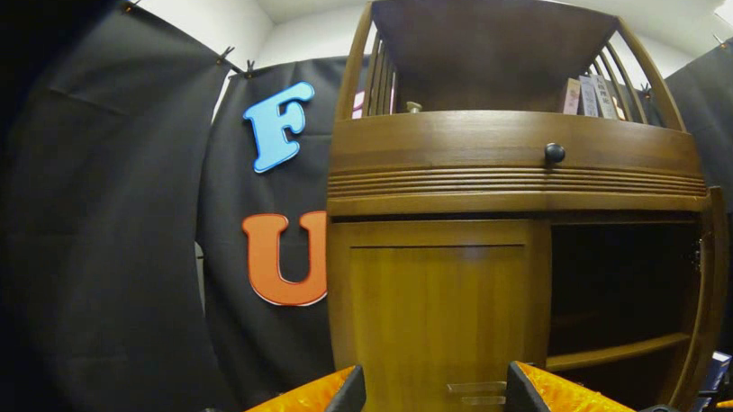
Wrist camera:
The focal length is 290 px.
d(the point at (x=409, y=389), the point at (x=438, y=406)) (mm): 48
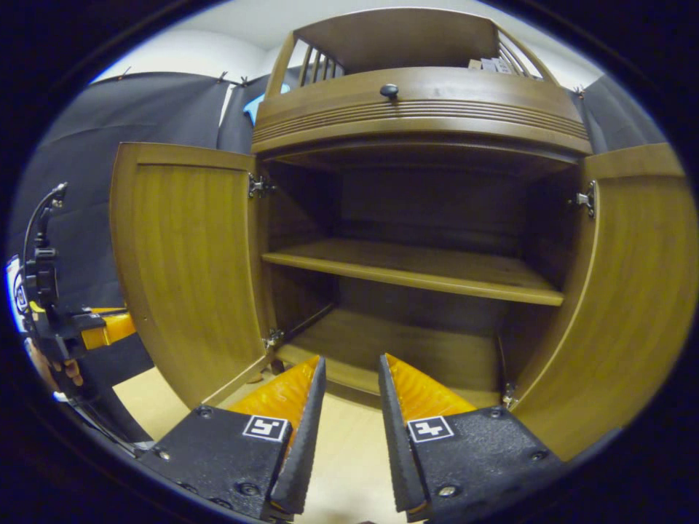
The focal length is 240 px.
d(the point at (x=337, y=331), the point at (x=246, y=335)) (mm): 280
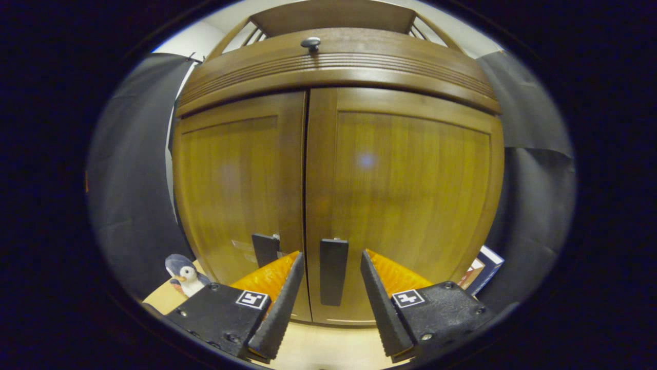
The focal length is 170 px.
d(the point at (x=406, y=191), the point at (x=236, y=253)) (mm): 270
